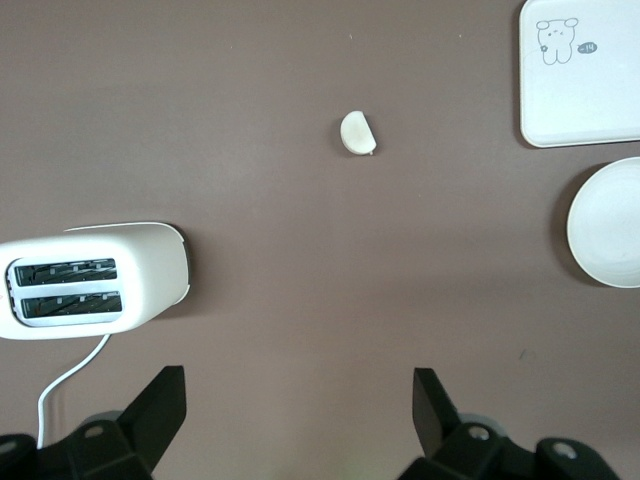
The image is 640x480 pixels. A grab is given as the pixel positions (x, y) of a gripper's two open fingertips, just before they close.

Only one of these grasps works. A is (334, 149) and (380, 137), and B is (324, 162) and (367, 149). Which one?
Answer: A

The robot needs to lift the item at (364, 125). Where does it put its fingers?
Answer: [[336, 145], [373, 128]]

